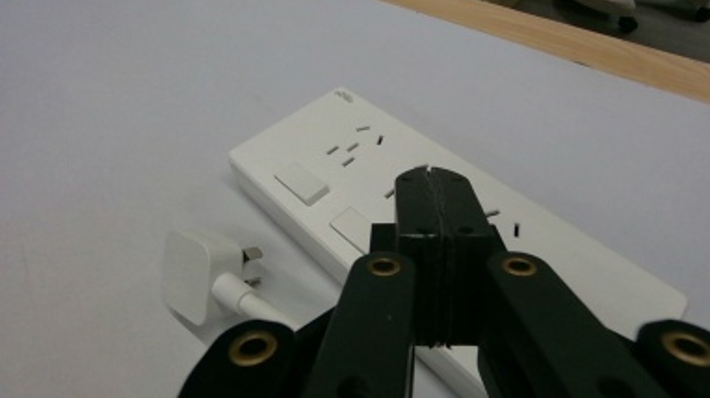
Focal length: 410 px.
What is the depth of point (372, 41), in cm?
33.9
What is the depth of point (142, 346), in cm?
17.5
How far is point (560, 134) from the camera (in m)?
0.261
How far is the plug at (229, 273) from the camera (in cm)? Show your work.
Real size ≈ 3.0 cm
Endpoints: (228, 314), (231, 240)
Size in pixels = √((231 - 228)² + (314 - 240)²) = 74 px
Depth = focal length · real size / size in pixels = 410 · 3.0 / 74 = 16.6 cm
